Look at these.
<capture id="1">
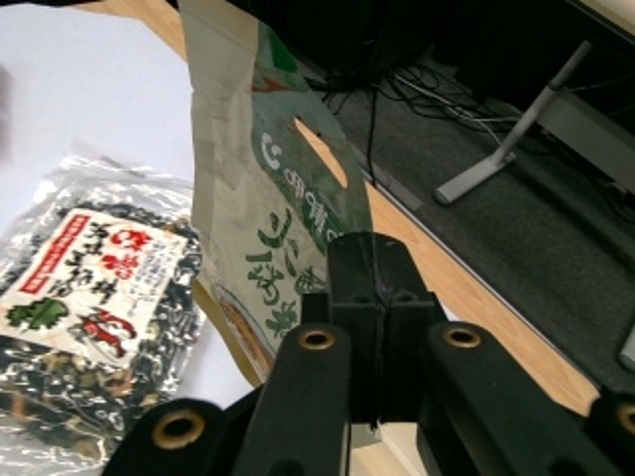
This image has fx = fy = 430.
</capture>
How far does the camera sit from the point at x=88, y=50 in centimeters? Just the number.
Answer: 51
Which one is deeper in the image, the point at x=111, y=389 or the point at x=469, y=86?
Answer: point at x=469, y=86
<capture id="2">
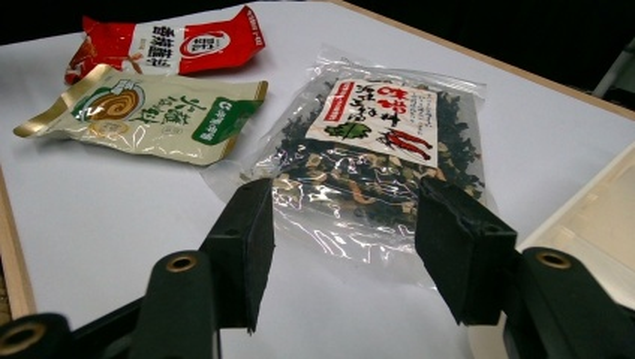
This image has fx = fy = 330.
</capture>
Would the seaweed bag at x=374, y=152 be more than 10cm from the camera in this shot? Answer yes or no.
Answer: yes
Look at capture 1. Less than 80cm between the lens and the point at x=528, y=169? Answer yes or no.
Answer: no
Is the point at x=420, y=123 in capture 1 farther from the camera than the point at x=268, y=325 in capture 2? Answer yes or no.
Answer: yes
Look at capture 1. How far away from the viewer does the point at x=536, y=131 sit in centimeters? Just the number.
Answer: 190
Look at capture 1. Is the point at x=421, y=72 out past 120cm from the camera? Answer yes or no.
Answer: yes
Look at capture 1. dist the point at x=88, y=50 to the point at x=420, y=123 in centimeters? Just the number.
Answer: 149
